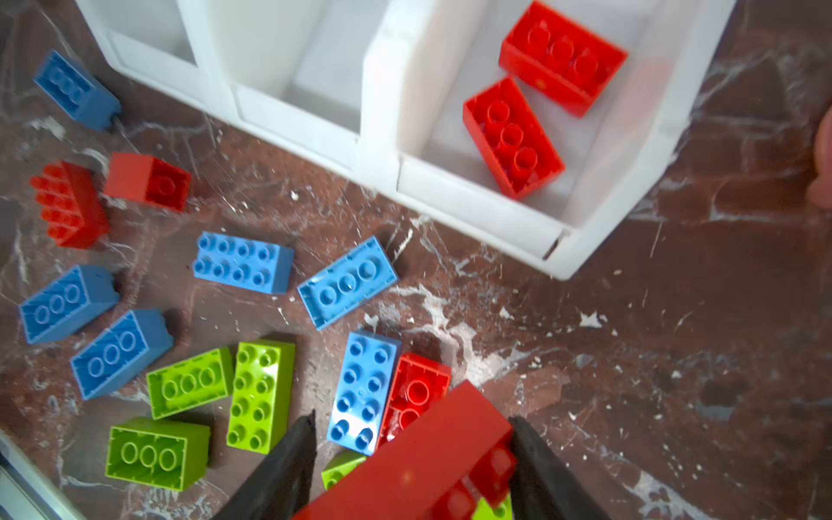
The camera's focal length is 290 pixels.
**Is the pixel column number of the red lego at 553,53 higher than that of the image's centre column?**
Yes

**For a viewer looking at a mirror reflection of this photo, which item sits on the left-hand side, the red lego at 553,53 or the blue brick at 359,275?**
The red lego

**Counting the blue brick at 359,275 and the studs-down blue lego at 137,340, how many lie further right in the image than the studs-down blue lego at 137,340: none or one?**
One

